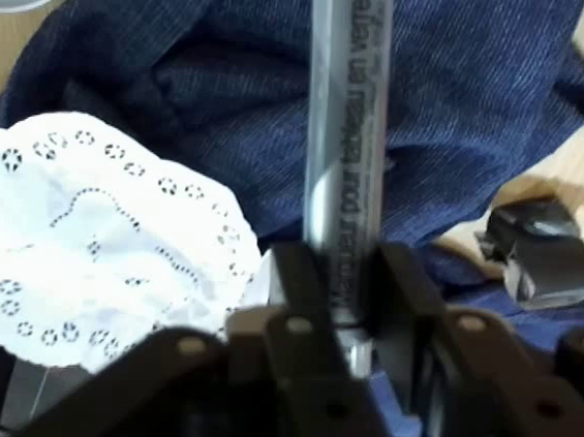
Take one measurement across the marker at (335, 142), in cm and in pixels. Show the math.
Physical size: about 1.6 cm
Edge pixels: (307, 141), (383, 145)
Apparent size = sqrt((383 - 307)^2 + (145 - 141)^2) = 76 px
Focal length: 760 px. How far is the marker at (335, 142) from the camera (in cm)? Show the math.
Distance = focal length * physical size / apparent size = 760 * 1.6 / 76 = 16.0 cm
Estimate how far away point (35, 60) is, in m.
0.427
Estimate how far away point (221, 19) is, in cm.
42.4
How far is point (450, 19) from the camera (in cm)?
40.6
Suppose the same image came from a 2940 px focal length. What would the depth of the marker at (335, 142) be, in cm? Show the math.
Distance = focal length * physical size / apparent size = 2940 * 1.6 / 76 = 61.9 cm
